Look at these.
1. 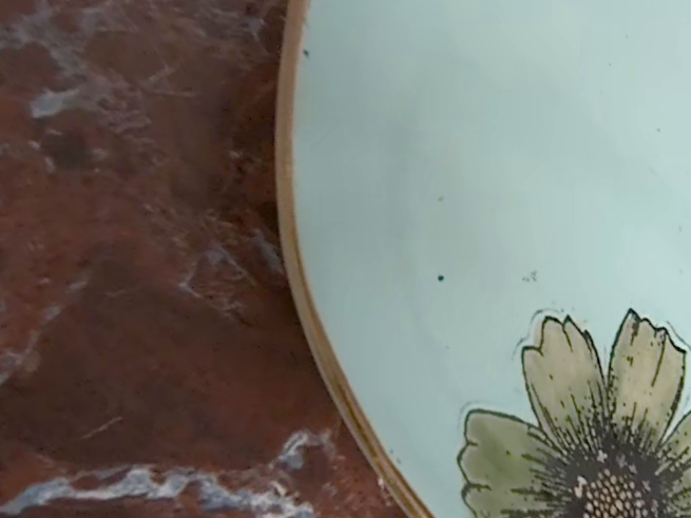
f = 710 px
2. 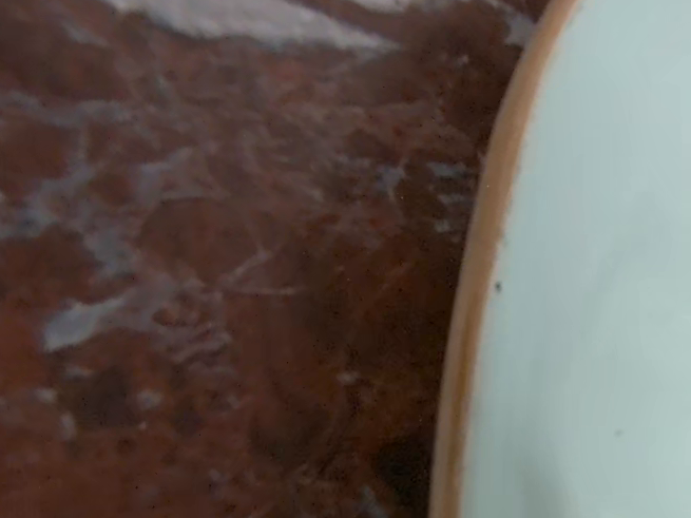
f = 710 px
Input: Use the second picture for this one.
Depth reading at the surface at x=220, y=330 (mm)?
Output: 93 millimeters
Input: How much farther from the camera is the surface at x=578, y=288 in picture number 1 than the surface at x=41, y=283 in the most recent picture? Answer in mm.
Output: 92 millimeters
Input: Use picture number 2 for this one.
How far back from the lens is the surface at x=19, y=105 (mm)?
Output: 86 millimeters
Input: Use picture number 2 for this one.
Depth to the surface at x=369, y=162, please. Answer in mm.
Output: 101 millimeters
